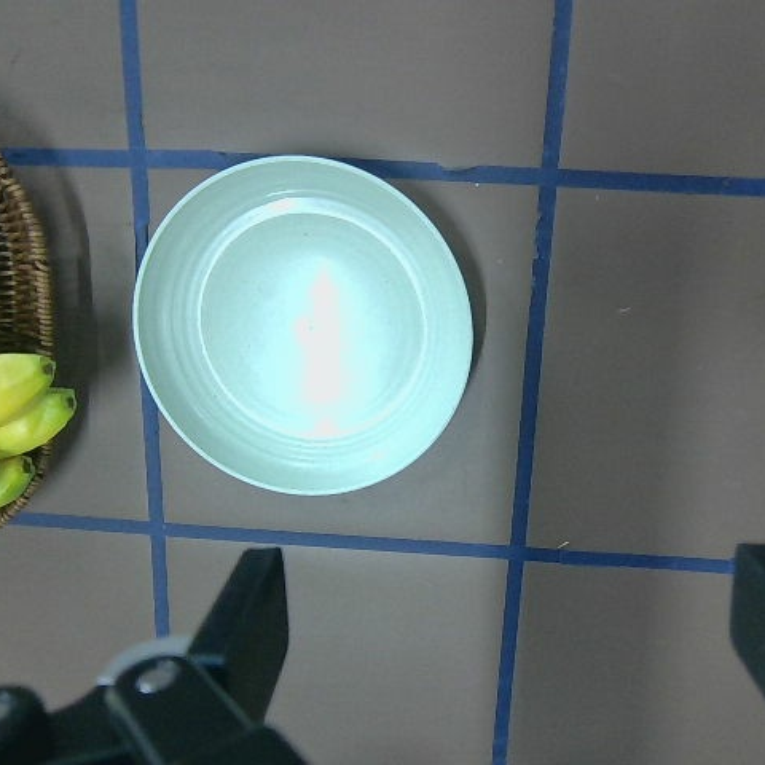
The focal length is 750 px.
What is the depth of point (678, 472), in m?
0.466
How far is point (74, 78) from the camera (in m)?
0.421
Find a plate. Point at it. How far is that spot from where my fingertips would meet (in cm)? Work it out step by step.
Where the fingertips would meet: at (507, 561), depth ≈ 15.9 cm
Plate: at (305, 327), depth ≈ 44.5 cm
Ahead = object depth − fingertip depth = 44.5 − 15.9 = 28.6 cm
Right of the fingertips ≈ -10.0 cm
Down from the fingertips ≈ -7.0 cm
Distance = √(ahead² + right² + down²) = √(28.6² + (-10.0)² + (-7.0)²) = 31.1 cm
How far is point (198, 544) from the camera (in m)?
0.493
